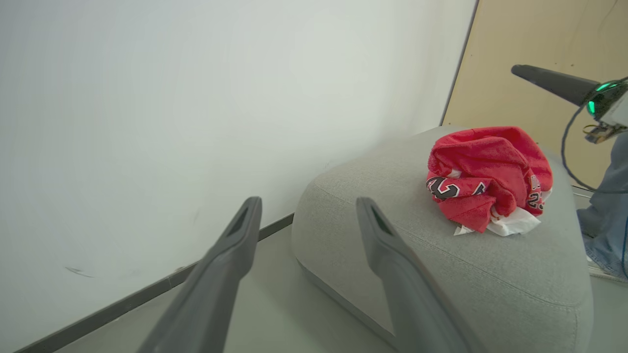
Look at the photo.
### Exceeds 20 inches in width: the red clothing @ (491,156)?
no

